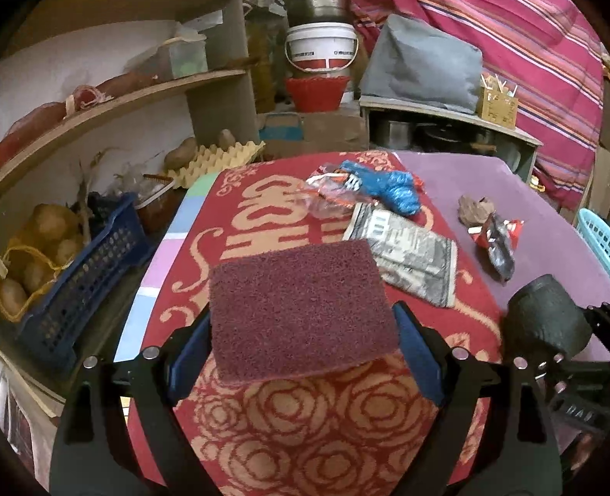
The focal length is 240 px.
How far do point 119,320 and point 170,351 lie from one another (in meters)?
0.32

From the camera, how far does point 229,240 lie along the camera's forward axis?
0.922 feet

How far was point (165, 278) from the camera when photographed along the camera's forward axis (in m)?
0.24

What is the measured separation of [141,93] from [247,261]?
41.1 cm

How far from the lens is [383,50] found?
654mm

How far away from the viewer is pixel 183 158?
61.0 centimetres

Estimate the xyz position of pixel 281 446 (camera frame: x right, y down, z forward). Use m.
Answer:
(-0.015, 0.132, 0.117)

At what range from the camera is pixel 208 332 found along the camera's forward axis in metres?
0.09

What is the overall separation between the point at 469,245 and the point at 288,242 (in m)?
0.22

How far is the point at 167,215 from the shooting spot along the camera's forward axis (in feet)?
1.47

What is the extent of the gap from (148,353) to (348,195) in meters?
0.23

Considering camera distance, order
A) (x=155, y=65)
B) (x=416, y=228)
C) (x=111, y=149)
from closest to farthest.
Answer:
1. (x=416, y=228)
2. (x=155, y=65)
3. (x=111, y=149)

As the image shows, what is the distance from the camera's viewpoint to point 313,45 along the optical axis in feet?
2.24

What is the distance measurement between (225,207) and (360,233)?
0.21 metres

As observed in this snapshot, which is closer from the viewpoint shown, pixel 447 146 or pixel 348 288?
pixel 348 288

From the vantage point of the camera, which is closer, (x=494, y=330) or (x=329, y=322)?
(x=329, y=322)

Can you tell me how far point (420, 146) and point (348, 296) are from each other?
945 mm

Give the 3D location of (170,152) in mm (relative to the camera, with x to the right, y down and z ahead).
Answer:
(-403, -282, 590)

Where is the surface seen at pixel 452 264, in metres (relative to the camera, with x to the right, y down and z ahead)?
(0.151, 0.018, 0.212)

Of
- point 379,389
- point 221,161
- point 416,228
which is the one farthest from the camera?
point 221,161

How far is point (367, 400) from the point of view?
0.454 feet

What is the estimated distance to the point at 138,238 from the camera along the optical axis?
36.5 centimetres

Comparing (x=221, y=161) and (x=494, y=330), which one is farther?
(x=221, y=161)
